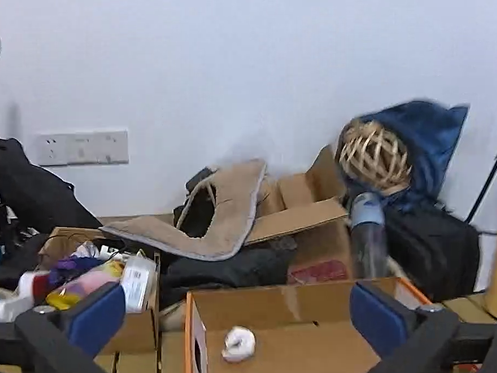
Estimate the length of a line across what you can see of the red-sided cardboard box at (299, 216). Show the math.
Physical size ≈ 17.2 cm
Edge pixels: (254, 221), (346, 212)
Size in pixels = √((346 - 254)² + (221 - 212)²) = 92 px
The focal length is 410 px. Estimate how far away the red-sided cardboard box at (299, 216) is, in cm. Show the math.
Depth = focal length × physical size / size in pixels = 410 × 17.2 / 92 = 76.7 cm
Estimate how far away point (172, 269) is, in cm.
65.5
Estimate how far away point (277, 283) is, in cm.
63.4
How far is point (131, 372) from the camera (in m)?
0.479
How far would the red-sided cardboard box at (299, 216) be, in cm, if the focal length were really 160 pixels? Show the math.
Depth = focal length × physical size / size in pixels = 160 × 17.2 / 92 = 29.9 cm
